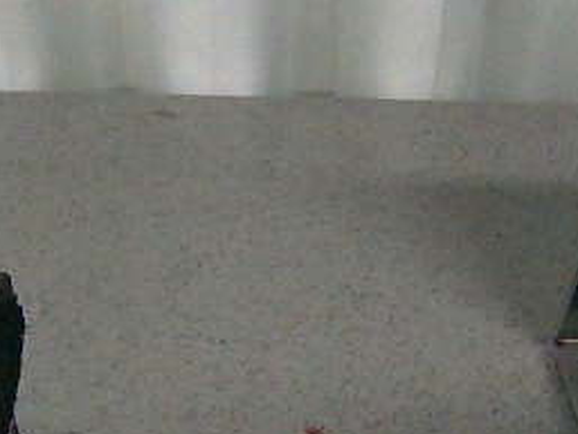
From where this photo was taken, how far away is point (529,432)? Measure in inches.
16.0 inches or so.
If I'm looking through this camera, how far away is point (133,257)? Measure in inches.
19.3 inches or so.
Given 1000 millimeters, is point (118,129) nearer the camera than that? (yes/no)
Yes
